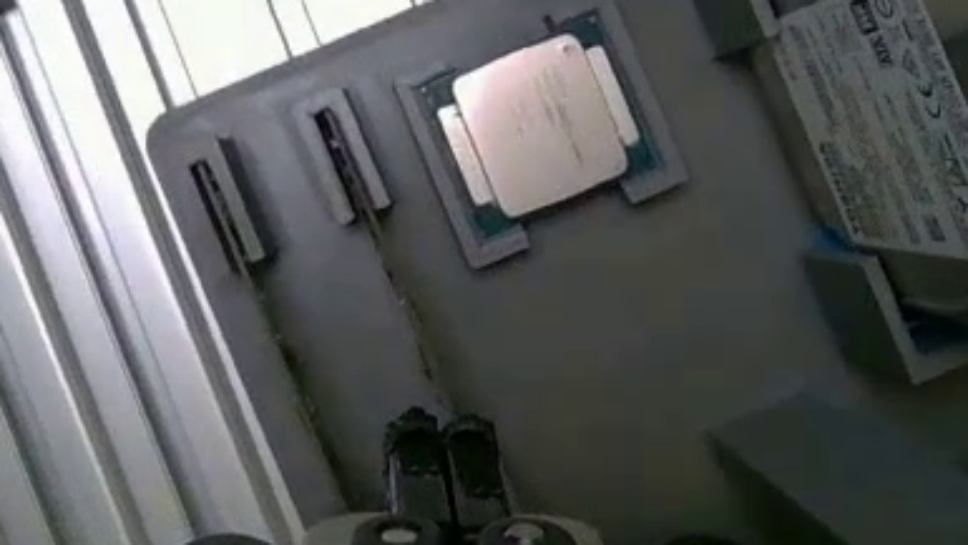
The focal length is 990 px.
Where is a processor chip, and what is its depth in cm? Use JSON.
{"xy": [544, 126], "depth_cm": 26.9}
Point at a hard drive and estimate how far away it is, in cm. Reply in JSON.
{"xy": [966, 121], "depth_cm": 18.5}
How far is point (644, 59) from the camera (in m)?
0.282
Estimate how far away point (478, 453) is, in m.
0.145
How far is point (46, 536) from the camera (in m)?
0.289
